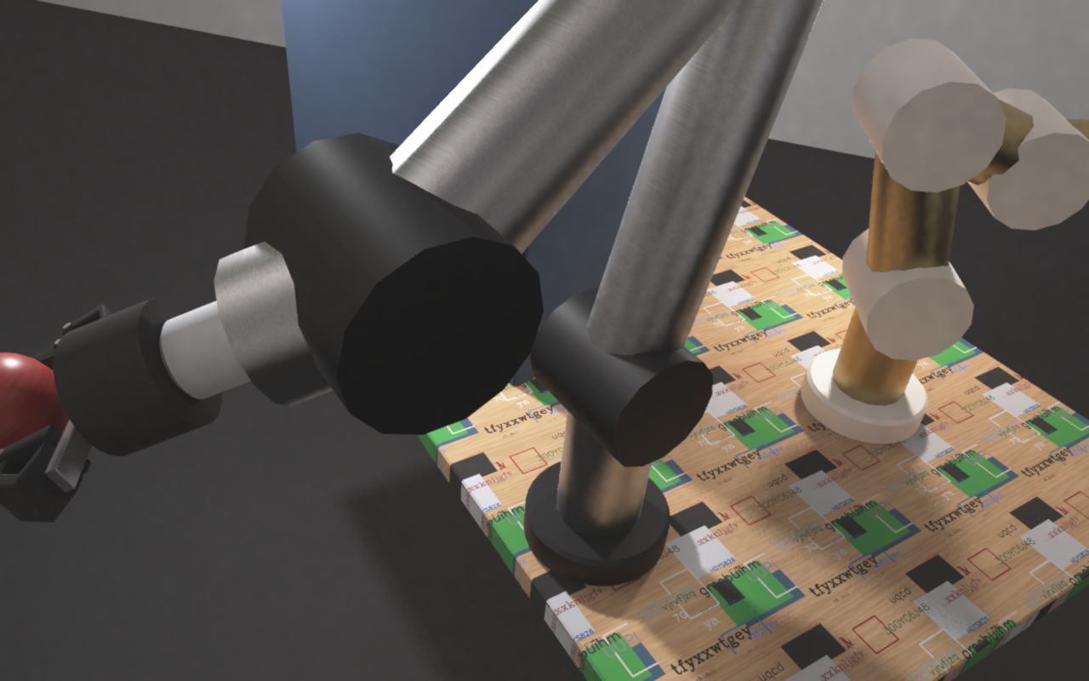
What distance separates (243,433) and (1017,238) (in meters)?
2.420

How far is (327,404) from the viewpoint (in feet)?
6.382

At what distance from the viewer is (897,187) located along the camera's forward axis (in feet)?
2.724

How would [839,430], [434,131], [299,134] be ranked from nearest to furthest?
1. [434,131]
2. [839,430]
3. [299,134]

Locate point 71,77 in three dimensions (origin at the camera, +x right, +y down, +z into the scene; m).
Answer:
(-1.760, -0.980, 3.268)

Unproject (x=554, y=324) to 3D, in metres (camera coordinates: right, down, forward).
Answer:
(0.008, -0.013, 0.723)

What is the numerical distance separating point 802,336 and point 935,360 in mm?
167

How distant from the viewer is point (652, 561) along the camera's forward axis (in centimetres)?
80.5

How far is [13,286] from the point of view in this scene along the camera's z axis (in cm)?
220.4

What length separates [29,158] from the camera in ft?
8.990

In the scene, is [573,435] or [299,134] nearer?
[573,435]

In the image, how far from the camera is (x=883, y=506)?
2.963 ft

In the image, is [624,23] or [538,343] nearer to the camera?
[624,23]

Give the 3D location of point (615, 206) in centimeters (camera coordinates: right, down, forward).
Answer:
(7.9, -14.9, 97.3)

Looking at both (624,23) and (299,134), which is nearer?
(624,23)

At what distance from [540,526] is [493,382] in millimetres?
404

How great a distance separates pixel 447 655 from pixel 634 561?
0.805 metres

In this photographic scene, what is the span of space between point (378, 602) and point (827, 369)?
36.18 inches

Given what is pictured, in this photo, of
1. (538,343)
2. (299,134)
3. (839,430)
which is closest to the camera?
(538,343)

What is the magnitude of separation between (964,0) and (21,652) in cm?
310.1

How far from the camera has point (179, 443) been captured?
1815 millimetres

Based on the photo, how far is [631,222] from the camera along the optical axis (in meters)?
0.647

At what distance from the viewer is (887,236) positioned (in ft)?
2.841
